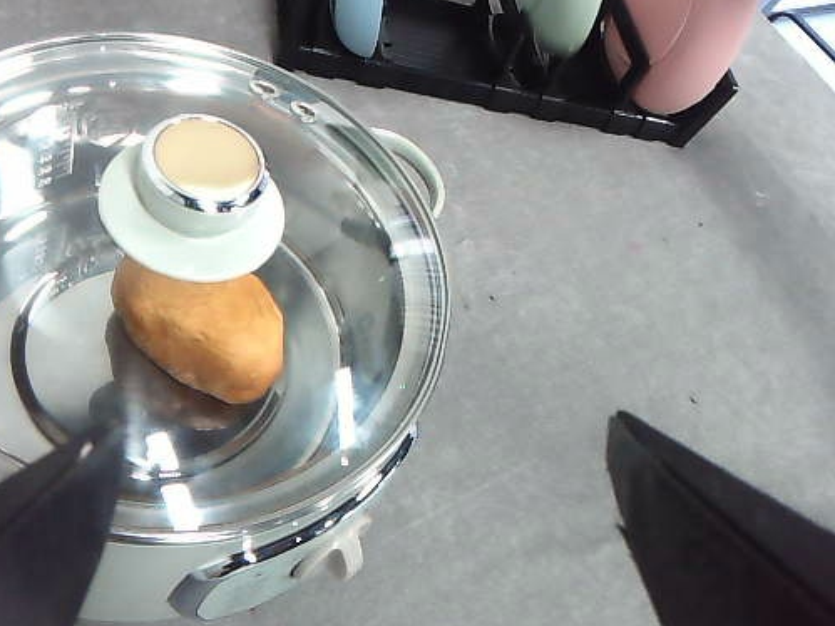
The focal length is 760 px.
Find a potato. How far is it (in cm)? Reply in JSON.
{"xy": [199, 332], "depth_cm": 34.5}
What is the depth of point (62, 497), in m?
0.102
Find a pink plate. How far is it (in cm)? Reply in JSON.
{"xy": [676, 5], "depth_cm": 63.8}
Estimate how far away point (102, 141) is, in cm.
38.7
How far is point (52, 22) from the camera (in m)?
0.563
